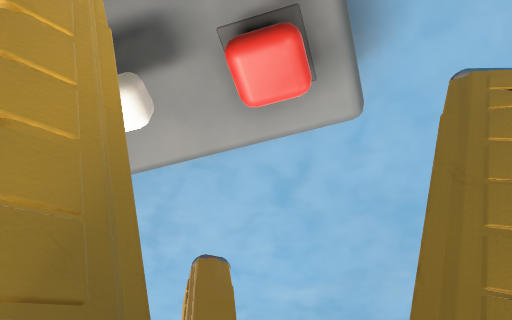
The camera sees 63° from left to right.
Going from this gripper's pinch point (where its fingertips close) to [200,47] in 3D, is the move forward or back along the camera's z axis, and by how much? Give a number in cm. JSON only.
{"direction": "forward", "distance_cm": 5.8}

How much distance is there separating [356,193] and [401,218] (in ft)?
0.16

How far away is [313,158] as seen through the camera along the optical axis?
0.30m

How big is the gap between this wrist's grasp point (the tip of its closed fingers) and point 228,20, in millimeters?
74

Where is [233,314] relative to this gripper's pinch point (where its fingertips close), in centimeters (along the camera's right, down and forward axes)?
(-0.6, 5.7, -0.3)

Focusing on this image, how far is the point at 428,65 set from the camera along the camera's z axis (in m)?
0.26

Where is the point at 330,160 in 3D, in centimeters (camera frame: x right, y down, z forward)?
(5.3, 0.0, 30.1)

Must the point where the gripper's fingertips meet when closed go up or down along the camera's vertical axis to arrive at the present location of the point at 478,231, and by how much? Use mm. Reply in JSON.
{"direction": "down", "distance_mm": 22}

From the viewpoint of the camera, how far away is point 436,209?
0.273ft

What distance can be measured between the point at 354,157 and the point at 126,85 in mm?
183

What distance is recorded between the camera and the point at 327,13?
0.18m

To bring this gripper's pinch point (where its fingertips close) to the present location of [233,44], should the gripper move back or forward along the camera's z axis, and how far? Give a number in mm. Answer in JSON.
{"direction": "forward", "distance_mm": 40}

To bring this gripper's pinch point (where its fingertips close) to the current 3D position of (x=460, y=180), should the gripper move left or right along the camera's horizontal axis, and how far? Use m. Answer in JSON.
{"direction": "right", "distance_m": 0.043}

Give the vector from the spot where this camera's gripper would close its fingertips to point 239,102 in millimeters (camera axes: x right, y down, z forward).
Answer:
(-7, -20, 75)

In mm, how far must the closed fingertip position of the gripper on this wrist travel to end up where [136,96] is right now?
59

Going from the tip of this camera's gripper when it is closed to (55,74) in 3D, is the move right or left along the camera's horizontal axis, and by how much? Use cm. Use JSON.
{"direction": "left", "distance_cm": 3.2}

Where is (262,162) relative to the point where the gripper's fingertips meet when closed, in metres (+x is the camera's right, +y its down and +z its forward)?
(0.006, 0.010, 0.167)

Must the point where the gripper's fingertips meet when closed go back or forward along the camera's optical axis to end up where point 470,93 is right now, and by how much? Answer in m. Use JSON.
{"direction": "back", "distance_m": 0.027}

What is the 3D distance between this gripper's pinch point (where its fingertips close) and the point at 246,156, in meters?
0.16

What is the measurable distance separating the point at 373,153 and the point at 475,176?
21.5 centimetres
